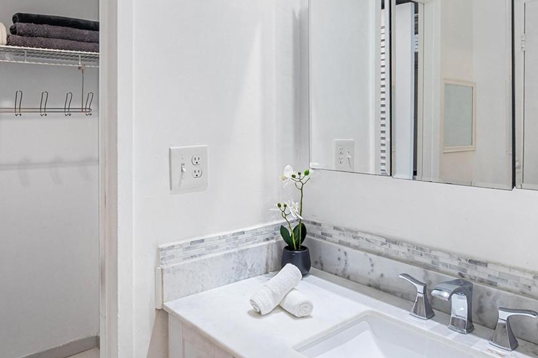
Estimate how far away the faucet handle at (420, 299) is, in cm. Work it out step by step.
Edges: (409, 274), (423, 319)
True size: about 13.2 cm
Size in the image = sqrt((423 - 409)^2 + (319 - 274)^2) = 47 px
Focal length: about 410 px
Distance from the camera = focal length * true size / size in the image = 410 * 13.2 / 47 = 115.1 cm
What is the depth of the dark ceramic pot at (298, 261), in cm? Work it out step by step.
Edges: (303, 244), (303, 277)
True size: about 11.3 cm
Size in the image = 277 - 244 = 33 px
Distance from the camera = focal length * true size / size in the image = 410 * 11.3 / 33 = 140.4 cm
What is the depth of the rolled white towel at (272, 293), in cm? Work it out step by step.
Edges: (252, 309), (297, 267)
True size: about 17.7 cm
Size in the image = sqrt((297 - 252)^2 + (309 - 267)^2) = 62 px
Distance from the camera = focal length * true size / size in the image = 410 * 17.7 / 62 = 117.0 cm
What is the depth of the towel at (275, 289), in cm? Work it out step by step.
Edges: (253, 310), (298, 268)
True size: about 17.6 cm
Size in the image = sqrt((298 - 253)^2 + (310 - 268)^2) = 62 px
Distance from the camera = focal length * true size / size in the image = 410 * 17.6 / 62 = 116.4 cm
